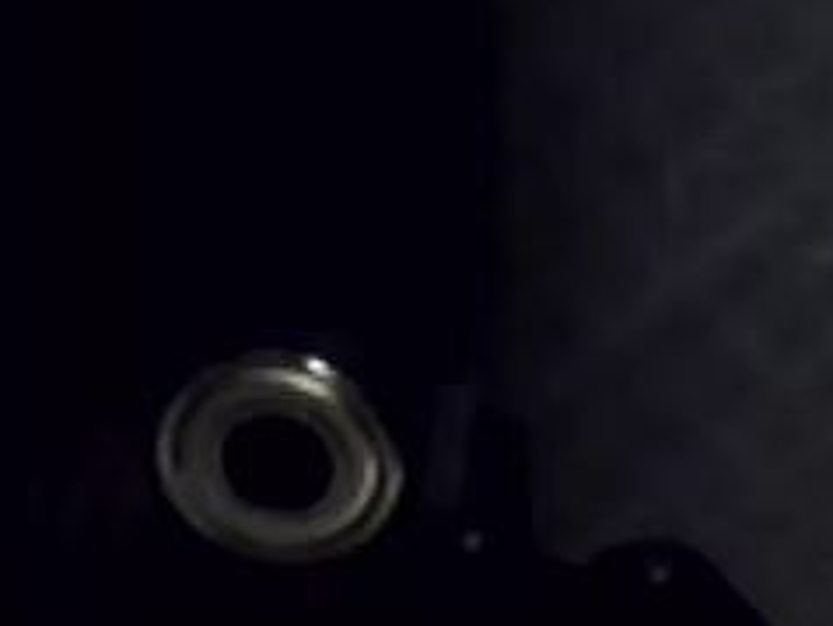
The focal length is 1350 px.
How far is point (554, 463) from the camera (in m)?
0.195
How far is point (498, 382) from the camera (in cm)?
18.9
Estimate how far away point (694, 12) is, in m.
0.166
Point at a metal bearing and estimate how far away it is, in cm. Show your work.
Location: (267, 389)
Endpoints: (159, 458), (397, 458)
Apparent span = 397 - 159 = 238 px
True span ≈ 3.4 cm
Distance from the camera = focal length × true span / apparent span = 1350 × 3.4 / 238 = 19.3 cm
